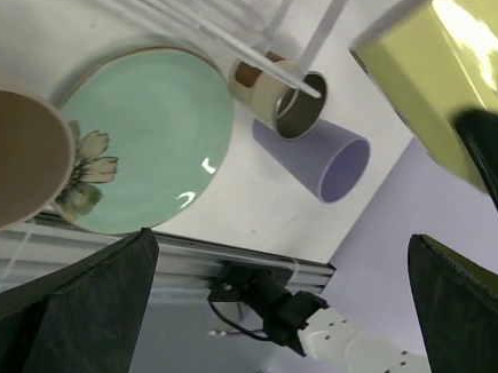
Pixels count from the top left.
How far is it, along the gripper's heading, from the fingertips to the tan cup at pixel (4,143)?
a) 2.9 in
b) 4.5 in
b) 4.5 in

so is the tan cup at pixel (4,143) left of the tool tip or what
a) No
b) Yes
b) Yes

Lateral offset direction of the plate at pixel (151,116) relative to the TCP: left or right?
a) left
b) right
a) left

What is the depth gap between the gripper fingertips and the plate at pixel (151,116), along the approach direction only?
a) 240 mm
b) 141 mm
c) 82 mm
a) 240 mm

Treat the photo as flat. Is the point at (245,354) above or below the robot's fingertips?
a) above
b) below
b) below

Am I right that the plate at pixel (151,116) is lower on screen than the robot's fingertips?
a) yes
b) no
b) no

